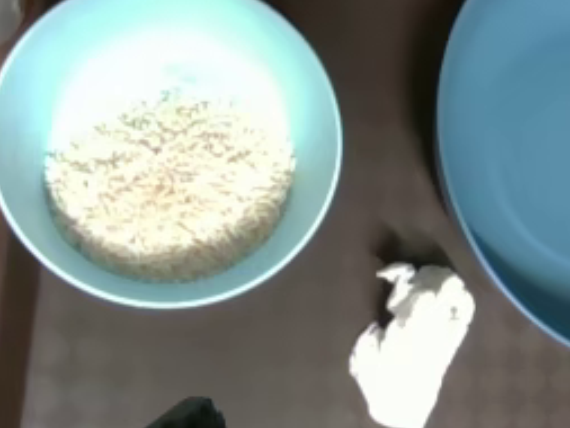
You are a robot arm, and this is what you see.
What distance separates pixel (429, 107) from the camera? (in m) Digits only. 0.331
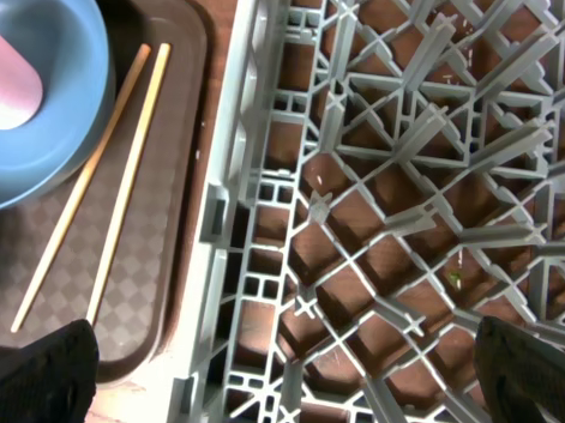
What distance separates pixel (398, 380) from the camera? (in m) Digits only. 0.274
